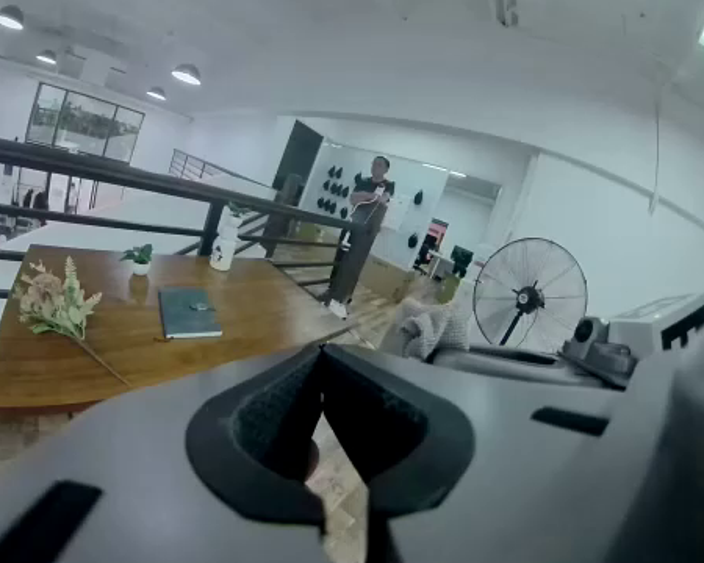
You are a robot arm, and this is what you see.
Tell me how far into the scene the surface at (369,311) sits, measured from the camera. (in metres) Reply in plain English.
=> Along the camera's viewing axis, the surface at (369,311) is 3.25 m out.
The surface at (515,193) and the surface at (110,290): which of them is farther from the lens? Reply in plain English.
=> Between the surface at (515,193) and the surface at (110,290), the one lying at greater depth is the surface at (515,193).
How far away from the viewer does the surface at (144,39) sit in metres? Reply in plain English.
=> The range from the camera to the surface at (144,39) is 1.65 m.
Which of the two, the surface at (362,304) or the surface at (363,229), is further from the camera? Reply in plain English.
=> Comparing the surface at (362,304) with the surface at (363,229), the object at greater depth is the surface at (362,304).
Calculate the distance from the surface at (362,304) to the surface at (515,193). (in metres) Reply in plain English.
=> The surface at (362,304) and the surface at (515,193) sit about 2.90 m from each other.
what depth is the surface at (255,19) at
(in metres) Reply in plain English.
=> In camera coordinates, the surface at (255,19) has a depth of 1.82 m.
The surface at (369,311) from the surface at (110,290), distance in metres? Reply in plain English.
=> As the crow flies, the surface at (369,311) to the surface at (110,290) is 2.96 m.
